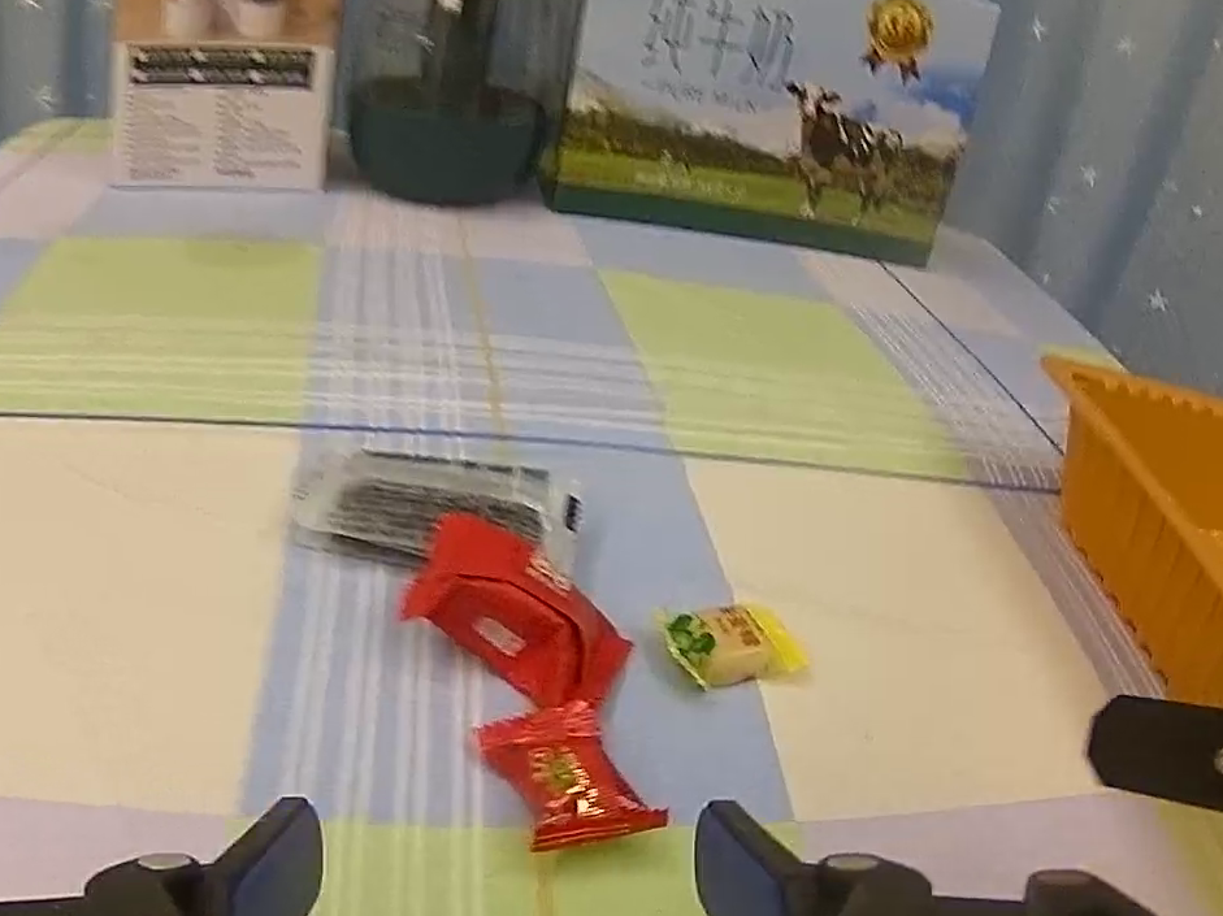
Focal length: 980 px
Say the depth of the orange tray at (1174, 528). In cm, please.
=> About 28.7 centimetres.
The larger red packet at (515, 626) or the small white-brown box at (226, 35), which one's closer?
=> The larger red packet is the nearer one.
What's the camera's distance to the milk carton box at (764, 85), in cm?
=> I'd estimate 52.8 centimetres.
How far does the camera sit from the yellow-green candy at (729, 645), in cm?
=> Close to 28.6 centimetres.
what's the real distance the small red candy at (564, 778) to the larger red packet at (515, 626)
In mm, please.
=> The distance is about 51 millimetres.
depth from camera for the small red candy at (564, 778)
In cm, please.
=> Roughly 23.2 centimetres from the viewpoint.
